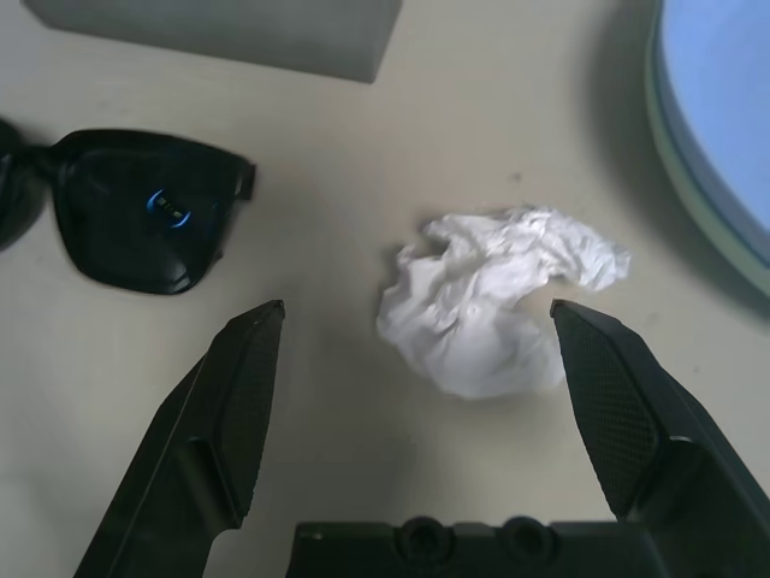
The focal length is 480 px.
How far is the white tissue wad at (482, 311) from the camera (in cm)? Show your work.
Real size ≈ 6.6 cm
Edges: (437, 386), (546, 208)
Size in the image = √((546 - 437)² + (386 - 208)²) = 209 px
Depth = focal length · real size / size in the image = 480 · 6.6 / 209 = 15.2 cm
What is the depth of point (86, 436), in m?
0.156
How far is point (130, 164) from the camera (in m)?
0.168
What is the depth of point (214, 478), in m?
0.082
